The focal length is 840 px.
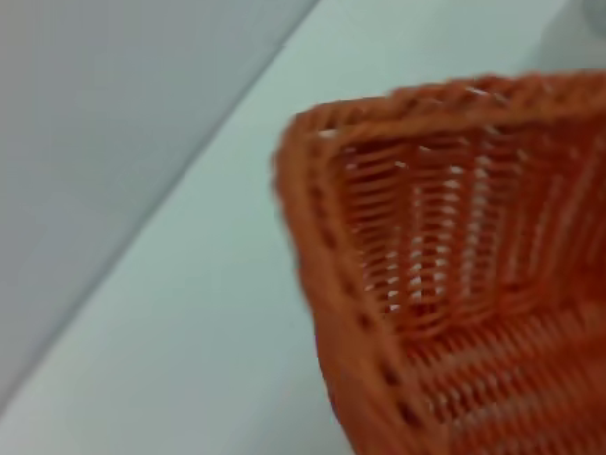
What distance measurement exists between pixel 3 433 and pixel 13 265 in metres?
0.11

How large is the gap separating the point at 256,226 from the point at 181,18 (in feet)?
0.40

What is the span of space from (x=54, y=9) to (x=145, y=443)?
0.741 feet

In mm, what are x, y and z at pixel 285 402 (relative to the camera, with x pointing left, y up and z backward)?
(9, -85, -412)

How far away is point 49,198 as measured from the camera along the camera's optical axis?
450 mm

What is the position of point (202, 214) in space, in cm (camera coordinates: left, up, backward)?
(5.9, 0.7, -49.3)

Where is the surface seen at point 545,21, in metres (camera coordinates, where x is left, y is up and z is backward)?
(-0.116, 0.099, -0.411)

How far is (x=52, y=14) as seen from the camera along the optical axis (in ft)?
1.33

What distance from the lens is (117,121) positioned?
462mm

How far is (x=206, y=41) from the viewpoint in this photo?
48.0 cm

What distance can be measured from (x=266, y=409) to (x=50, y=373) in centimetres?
15.2

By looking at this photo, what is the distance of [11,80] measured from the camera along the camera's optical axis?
0.41 metres

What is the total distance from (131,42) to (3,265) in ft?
0.45

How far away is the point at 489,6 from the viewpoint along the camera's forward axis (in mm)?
436

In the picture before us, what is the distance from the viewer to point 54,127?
1.428 feet

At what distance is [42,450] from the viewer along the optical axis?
0.48 m

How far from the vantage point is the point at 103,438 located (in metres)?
0.46

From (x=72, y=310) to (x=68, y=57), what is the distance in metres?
0.16
